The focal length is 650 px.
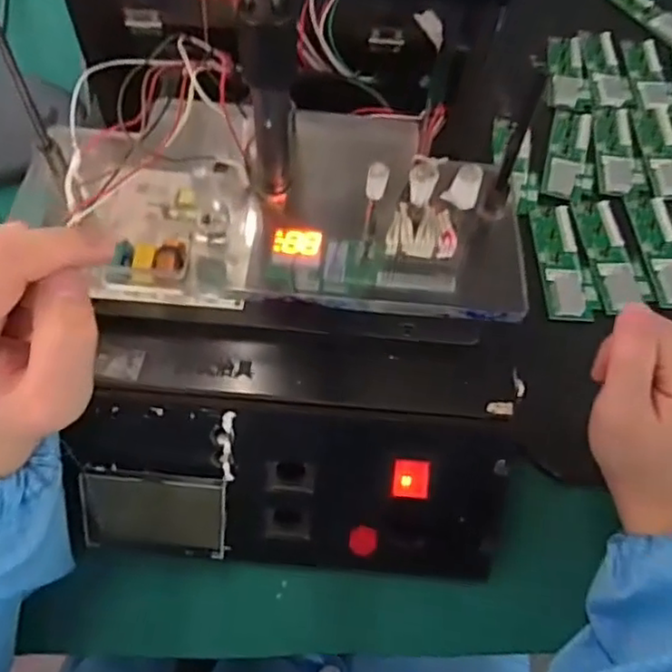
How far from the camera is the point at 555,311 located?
43.7cm

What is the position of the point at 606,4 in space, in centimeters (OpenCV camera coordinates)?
(27.1, -33.2, 63.1)

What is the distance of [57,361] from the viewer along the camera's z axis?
221mm

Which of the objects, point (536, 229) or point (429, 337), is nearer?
point (429, 337)

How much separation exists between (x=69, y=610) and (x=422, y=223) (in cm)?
26.5

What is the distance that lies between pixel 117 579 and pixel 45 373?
0.17 meters

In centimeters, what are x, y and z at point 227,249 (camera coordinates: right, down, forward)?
(-5.7, -4.5, 33.9)

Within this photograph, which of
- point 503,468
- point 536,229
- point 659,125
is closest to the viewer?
point 503,468

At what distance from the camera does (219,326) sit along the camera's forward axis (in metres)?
0.33

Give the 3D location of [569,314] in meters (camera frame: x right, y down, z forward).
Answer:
(0.158, -0.015, 0.435)

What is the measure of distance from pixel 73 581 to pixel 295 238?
0.689ft

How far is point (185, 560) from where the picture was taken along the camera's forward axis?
35.2 cm

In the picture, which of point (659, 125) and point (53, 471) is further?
point (659, 125)

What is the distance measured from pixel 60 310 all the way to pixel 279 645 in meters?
0.23

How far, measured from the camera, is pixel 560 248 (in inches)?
18.45

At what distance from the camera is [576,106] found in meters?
0.55

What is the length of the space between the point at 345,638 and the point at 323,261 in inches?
8.02

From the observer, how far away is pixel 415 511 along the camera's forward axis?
34.0 cm

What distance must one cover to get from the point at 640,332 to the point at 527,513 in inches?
5.35

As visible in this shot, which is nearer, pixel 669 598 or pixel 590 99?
pixel 669 598

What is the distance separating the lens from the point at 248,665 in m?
0.52

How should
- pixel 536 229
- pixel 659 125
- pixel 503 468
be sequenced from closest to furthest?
pixel 503 468 < pixel 536 229 < pixel 659 125

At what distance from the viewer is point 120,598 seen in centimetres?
34.6
